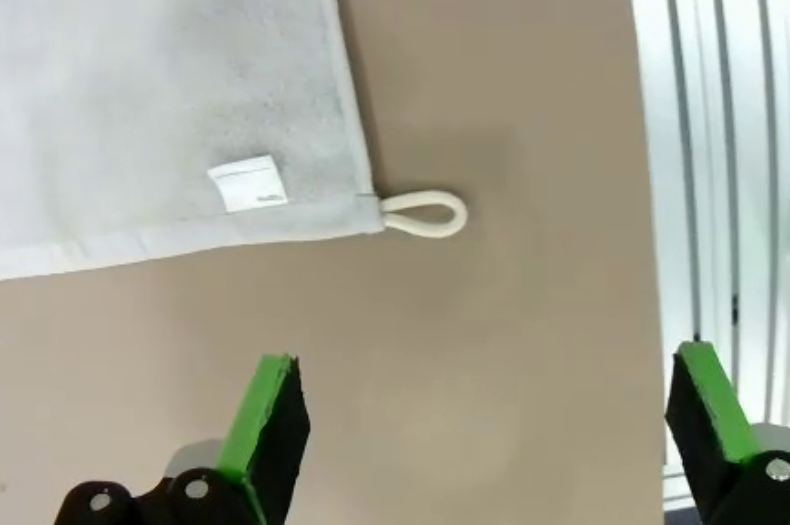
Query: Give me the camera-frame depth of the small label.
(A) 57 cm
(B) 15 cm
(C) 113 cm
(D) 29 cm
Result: (D) 29 cm
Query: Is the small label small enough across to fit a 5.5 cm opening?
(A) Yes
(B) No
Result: (A) Yes
